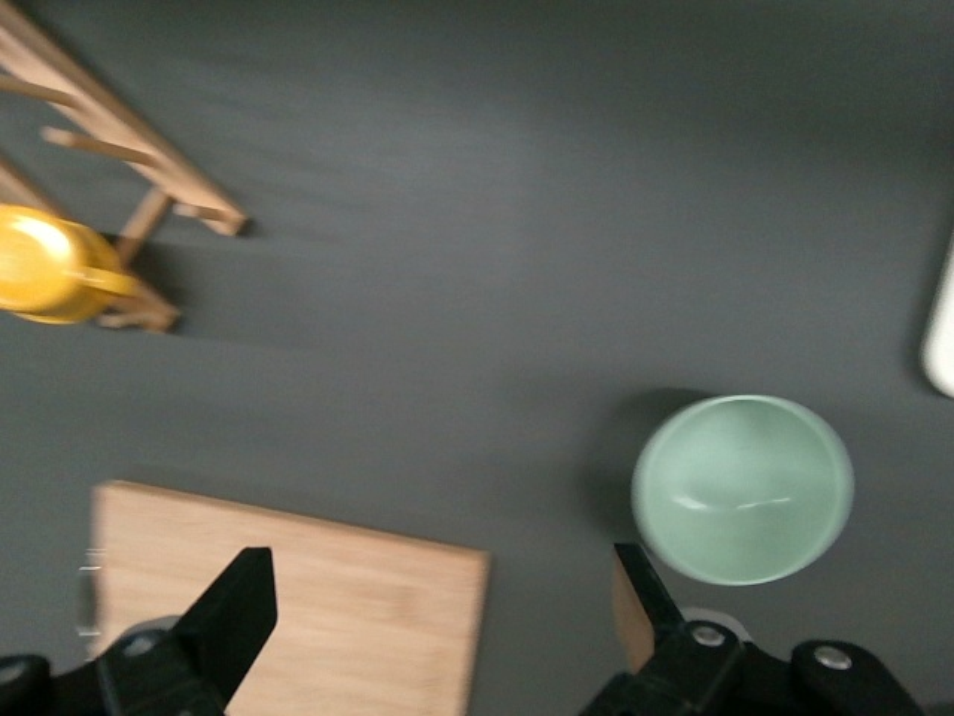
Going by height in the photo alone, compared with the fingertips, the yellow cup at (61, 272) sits higher.
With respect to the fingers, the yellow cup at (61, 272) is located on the left.
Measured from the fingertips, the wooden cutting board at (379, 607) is 345 mm away.
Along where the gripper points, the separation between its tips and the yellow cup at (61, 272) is 207 mm.
